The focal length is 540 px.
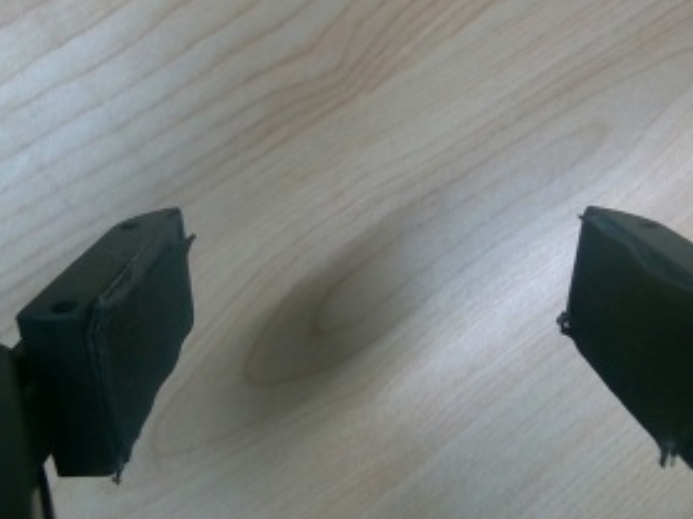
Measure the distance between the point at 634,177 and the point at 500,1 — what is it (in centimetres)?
6.6

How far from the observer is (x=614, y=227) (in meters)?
0.094

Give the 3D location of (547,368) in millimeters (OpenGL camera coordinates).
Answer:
(57, -31, -153)

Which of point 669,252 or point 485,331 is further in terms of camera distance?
point 485,331

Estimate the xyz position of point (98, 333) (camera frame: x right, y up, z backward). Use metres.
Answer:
(-0.032, -0.010, -0.070)

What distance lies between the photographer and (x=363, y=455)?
0.475ft

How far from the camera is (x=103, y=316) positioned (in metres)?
0.071

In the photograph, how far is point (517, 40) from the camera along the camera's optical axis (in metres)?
0.158

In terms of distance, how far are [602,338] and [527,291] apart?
0.188ft

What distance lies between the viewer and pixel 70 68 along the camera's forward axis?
14.0 centimetres

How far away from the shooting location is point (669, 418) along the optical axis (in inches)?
3.15

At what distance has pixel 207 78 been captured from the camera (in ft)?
0.474

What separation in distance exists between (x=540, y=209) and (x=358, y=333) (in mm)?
63

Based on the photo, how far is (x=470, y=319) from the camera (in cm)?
15.1

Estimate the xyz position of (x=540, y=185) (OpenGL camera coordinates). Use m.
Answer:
(0.056, 0.022, -0.156)

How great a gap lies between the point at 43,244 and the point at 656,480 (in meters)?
0.181

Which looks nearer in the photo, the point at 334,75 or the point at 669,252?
the point at 669,252

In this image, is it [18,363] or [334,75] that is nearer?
[18,363]

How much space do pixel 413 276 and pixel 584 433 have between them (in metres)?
0.067

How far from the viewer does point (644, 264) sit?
0.277 ft

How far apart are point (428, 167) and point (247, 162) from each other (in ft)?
0.164
